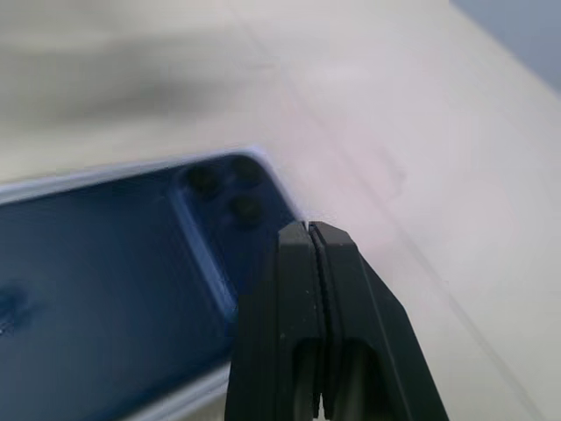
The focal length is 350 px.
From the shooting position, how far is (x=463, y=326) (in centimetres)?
17.2

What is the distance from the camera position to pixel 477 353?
0.165m

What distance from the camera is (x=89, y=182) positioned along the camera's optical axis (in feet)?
0.490

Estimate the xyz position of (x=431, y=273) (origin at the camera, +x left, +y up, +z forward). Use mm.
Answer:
(-84, -34, 186)

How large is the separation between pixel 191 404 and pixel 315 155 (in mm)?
149

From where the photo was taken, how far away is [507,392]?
0.158 meters

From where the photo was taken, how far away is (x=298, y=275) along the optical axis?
0.069 m

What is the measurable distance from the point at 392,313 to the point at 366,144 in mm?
189

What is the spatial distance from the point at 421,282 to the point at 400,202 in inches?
2.11

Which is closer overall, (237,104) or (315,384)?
(315,384)

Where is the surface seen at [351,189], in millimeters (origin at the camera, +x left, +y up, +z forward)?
(-45, 12, 206)

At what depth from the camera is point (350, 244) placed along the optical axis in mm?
77

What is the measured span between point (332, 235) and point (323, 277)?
0.015m

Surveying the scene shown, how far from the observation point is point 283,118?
22.5cm

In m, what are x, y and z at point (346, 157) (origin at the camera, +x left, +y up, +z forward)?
(-0.045, 0.034, 0.222)

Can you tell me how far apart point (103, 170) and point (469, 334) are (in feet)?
0.631

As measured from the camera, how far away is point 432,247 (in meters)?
0.198

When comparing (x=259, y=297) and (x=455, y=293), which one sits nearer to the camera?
(x=259, y=297)

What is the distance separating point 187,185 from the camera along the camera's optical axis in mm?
152

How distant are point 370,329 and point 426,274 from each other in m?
0.140

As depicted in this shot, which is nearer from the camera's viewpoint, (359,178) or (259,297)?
(259,297)
